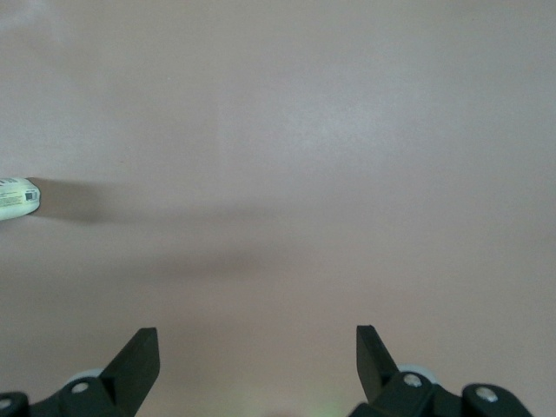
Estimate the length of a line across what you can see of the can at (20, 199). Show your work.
Actual size ≈ 7.1 cm
Opposite edges: (20, 178), (20, 216)
Size in the image = 216 − 178 = 38 px
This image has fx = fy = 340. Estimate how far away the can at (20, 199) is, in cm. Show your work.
Depth = focal length × actual size / size in the image = 340 × 7.1 / 38 = 63.5 cm
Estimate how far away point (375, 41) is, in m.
0.600
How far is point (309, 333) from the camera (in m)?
0.689
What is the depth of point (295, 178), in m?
0.640
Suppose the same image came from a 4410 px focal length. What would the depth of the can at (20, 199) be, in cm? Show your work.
Depth = focal length × actual size / size in the image = 4410 × 7.1 / 38 = 824.0 cm
